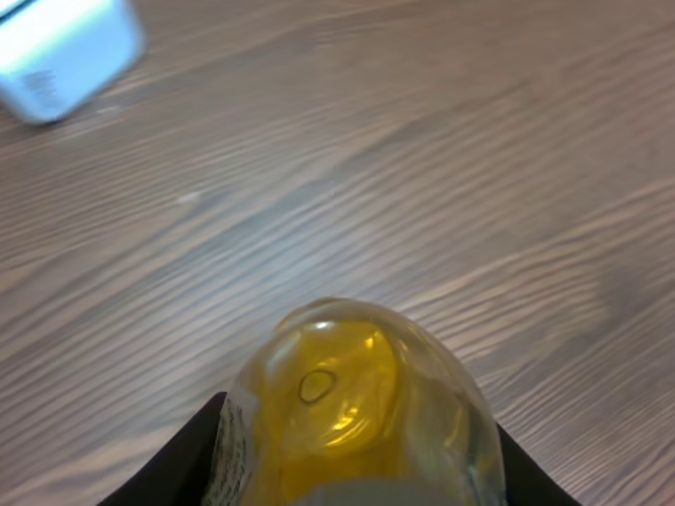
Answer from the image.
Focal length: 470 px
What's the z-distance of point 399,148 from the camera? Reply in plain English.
Point 399,148 lies at roughly 34.4 cm from the camera.

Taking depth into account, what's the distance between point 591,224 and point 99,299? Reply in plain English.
The Euclidean distance from point 591,224 to point 99,299 measures 35.0 cm.

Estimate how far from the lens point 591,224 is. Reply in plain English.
In this image, the depth of point 591,224 is roughly 35.4 cm.

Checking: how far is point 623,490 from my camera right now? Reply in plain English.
Point 623,490 is at a depth of 31.4 cm.

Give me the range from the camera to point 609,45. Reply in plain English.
The camera's distance to point 609,45 comes out to 39.4 cm.

